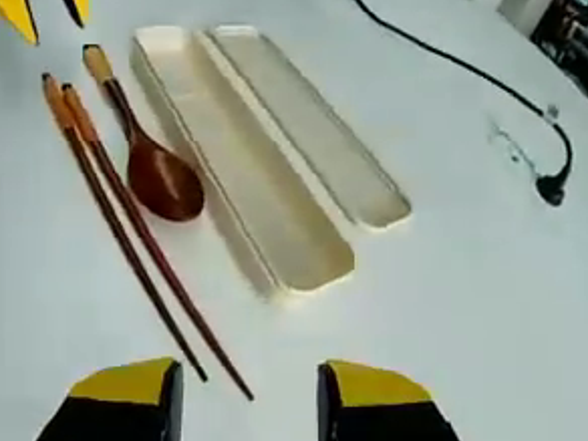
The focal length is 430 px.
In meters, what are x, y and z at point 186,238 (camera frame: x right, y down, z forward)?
(-0.058, 0.010, 0.227)

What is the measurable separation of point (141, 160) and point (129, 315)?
9.2 cm

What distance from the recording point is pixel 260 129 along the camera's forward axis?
27.7 centimetres

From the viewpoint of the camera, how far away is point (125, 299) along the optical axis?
7.60 inches

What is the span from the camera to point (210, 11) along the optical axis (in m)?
0.388

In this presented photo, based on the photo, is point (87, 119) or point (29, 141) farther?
point (87, 119)

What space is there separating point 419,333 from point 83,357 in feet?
0.606

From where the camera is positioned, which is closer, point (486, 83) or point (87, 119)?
point (87, 119)

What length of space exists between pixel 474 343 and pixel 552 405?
88mm

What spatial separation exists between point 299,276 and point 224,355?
6.3 centimetres

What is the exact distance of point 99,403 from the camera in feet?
0.277

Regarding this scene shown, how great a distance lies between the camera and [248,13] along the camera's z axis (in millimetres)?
413

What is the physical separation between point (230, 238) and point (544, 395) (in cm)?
24.5

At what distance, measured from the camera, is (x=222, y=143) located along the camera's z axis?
10.90 inches

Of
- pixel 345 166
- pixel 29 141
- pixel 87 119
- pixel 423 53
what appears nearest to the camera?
pixel 29 141

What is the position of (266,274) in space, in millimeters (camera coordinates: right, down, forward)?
(-13, 27, 211)

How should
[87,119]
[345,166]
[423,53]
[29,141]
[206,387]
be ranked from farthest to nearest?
[423,53] → [345,166] → [87,119] → [29,141] → [206,387]

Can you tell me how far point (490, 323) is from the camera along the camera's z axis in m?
0.268

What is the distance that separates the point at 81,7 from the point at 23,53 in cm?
10.0

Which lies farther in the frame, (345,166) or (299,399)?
(345,166)

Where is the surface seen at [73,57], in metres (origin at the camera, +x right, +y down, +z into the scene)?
(-0.170, -0.124, 0.280)

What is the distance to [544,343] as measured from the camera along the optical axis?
275 millimetres

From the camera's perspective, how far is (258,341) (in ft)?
0.678
